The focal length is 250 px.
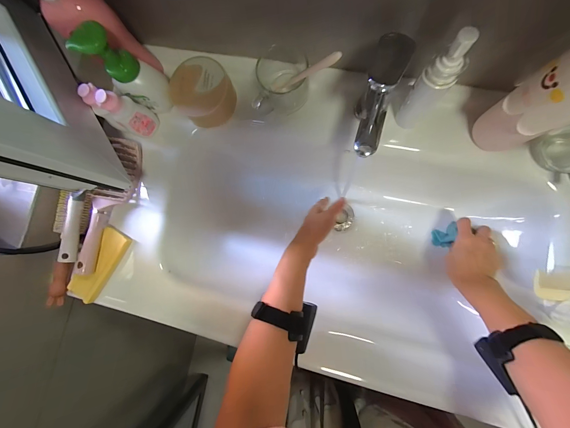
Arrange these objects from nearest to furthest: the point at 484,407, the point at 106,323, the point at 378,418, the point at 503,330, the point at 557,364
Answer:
1. the point at 557,364
2. the point at 503,330
3. the point at 484,407
4. the point at 378,418
5. the point at 106,323

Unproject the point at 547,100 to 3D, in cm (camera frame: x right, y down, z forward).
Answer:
(29.0, -12.6, 27.7)

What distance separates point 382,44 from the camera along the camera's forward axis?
0.30 meters

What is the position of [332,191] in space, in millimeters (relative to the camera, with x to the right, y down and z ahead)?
(105, -50, 557)

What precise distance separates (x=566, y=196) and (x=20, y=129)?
2.396 ft

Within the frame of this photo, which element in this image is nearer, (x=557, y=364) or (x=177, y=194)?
(x=557, y=364)

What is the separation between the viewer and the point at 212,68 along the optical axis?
0.43 meters

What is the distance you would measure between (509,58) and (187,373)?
1.46 meters

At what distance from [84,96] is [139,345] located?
808 millimetres

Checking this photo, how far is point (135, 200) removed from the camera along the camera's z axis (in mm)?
478

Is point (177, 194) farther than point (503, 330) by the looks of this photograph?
Yes

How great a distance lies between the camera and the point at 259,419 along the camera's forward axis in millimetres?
253

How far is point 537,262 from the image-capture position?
0.41 m

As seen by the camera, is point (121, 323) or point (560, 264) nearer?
point (560, 264)

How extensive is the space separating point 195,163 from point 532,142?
1.861 ft

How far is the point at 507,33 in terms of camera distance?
0.37 metres

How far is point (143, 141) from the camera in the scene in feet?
1.56

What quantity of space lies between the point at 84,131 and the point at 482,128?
602 mm

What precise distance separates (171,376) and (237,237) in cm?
89.9

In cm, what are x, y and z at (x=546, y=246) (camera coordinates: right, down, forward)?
(41.6, 5.1, 40.0)

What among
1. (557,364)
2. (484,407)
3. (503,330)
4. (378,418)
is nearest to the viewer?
(557,364)

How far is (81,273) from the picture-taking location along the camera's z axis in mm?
437

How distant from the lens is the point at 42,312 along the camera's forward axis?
1.558ft
